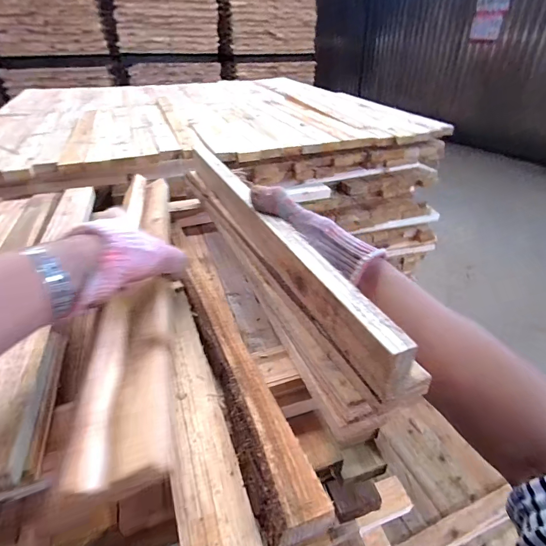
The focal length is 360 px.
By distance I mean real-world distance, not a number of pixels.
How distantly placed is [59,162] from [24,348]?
45.0 cm

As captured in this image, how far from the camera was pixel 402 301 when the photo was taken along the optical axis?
1.047 feet

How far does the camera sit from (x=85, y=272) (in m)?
0.266

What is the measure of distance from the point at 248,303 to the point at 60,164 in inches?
17.21

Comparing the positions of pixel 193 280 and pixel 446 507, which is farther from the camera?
pixel 446 507

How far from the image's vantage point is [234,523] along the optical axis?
0.664ft

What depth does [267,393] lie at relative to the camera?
0.877 feet

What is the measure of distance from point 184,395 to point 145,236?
0.465 feet

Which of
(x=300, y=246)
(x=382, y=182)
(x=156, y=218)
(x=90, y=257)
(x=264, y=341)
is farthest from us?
(x=382, y=182)

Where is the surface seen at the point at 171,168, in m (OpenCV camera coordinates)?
(-0.194, -0.198, 0.692)

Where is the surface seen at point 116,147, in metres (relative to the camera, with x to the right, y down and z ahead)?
(-0.301, -0.240, 0.696)

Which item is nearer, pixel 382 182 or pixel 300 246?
pixel 300 246

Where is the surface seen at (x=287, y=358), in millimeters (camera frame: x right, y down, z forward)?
(13, 76, 325)

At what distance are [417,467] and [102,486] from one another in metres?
0.926

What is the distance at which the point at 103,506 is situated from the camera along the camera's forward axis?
10.32 inches

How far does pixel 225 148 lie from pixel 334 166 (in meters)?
0.224

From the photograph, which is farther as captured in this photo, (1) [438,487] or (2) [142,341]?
(1) [438,487]

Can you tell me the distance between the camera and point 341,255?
0.341m

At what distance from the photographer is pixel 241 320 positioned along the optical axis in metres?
0.432

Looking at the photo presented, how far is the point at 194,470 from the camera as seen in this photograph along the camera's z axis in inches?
8.94

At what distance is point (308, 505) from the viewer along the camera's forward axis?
197 millimetres

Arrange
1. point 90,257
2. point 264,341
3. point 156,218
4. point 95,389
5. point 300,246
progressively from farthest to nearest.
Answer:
point 156,218, point 264,341, point 300,246, point 90,257, point 95,389

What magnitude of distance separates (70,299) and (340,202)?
2.097 feet
